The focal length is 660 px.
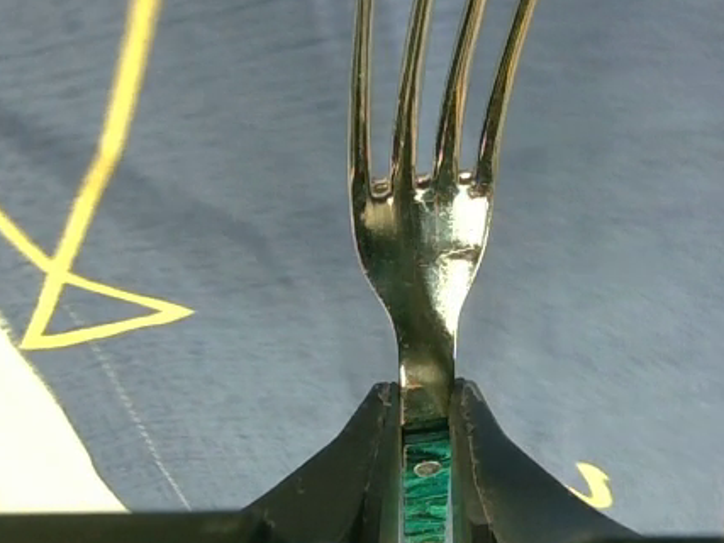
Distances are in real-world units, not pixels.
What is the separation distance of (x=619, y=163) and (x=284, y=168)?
2.99 inches

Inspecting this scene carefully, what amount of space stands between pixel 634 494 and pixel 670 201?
0.107m

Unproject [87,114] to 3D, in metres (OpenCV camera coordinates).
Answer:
(-0.060, -0.034, 0.154)

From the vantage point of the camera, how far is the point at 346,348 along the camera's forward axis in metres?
0.183

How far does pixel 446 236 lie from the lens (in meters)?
0.116

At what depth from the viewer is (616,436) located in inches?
7.50

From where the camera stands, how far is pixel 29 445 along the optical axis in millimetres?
220

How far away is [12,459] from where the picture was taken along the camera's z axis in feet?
0.736

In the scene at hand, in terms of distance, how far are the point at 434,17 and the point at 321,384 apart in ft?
0.341

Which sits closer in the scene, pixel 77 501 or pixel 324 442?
pixel 324 442

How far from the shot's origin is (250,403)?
0.197 m

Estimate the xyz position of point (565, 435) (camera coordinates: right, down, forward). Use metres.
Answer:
(0.061, 0.049, 0.193)

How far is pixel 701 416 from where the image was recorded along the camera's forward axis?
0.183m

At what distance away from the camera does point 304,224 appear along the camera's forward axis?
16.3 cm

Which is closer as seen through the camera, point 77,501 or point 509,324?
point 509,324

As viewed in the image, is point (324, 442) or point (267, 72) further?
point (324, 442)

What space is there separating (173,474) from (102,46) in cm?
13.5

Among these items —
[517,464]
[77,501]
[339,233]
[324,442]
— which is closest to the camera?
[517,464]

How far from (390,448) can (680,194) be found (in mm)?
92

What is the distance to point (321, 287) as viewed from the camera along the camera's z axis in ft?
0.565

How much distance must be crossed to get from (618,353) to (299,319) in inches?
3.41

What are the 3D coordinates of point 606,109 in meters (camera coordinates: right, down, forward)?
(0.052, -0.034, 0.139)

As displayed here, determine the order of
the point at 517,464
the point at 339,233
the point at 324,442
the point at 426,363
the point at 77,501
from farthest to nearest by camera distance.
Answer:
1. the point at 77,501
2. the point at 324,442
3. the point at 339,233
4. the point at 426,363
5. the point at 517,464
